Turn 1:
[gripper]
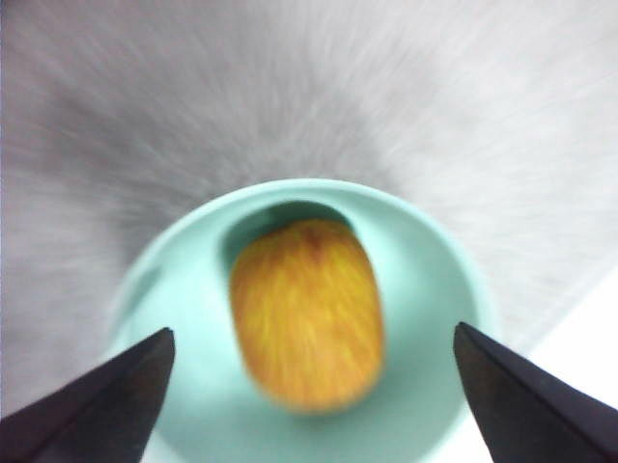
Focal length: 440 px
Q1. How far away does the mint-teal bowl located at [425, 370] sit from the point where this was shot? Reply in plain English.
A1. About 0.196 m.

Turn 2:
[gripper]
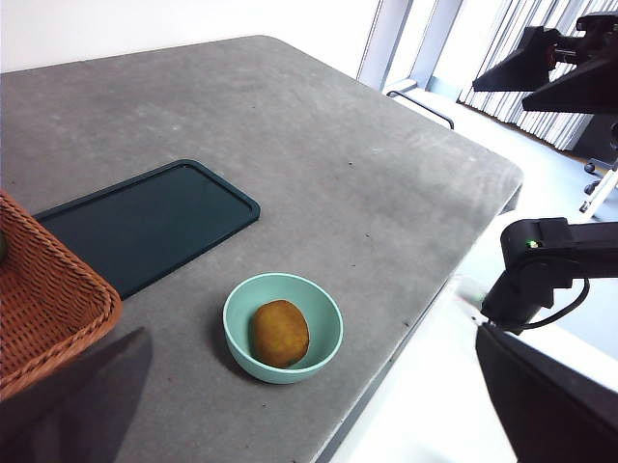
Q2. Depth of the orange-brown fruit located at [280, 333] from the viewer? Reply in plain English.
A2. Estimated at 0.436 m.

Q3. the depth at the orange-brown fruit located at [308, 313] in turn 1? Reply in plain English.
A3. I'd estimate 0.142 m.

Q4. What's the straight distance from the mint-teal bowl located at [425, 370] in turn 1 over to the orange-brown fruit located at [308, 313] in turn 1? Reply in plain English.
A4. About 0.082 m, straight-line.

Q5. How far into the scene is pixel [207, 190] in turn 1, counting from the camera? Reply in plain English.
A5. Roughly 0.171 m.

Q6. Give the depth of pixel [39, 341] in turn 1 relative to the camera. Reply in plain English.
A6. The depth is 0.185 m.

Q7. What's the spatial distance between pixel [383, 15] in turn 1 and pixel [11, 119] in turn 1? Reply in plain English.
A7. Best guess: 0.139 m.

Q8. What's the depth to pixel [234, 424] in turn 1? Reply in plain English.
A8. Approximately 0.197 m.

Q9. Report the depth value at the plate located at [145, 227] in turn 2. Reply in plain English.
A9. About 0.552 m.

